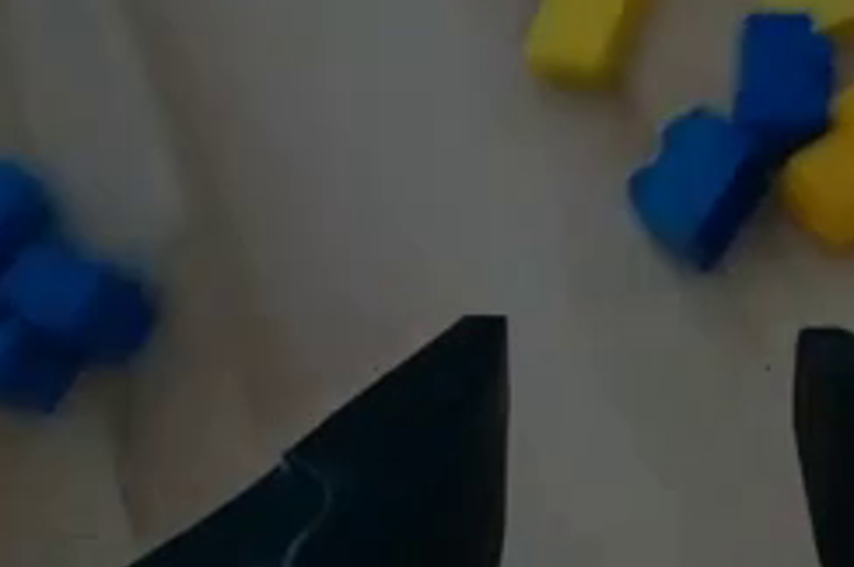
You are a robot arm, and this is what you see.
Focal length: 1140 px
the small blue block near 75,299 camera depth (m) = 0.322
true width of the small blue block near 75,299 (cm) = 2.5
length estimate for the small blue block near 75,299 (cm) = 4.3
